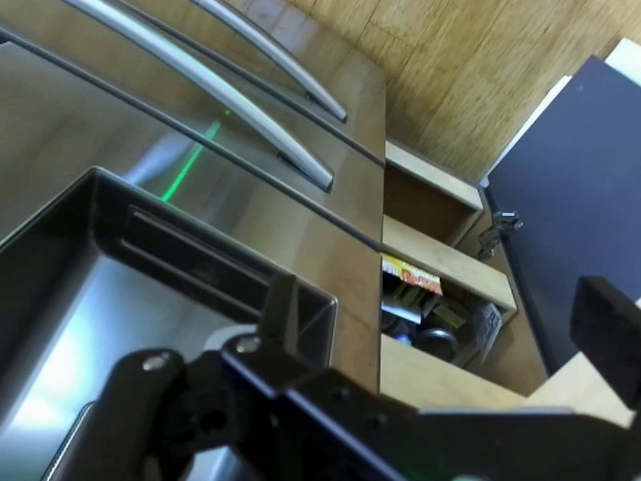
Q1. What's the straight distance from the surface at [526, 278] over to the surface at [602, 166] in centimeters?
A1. approximately 25.7 cm

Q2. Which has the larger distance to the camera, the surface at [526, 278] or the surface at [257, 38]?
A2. the surface at [526, 278]

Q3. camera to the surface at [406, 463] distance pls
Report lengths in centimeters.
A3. approximately 7.3 cm

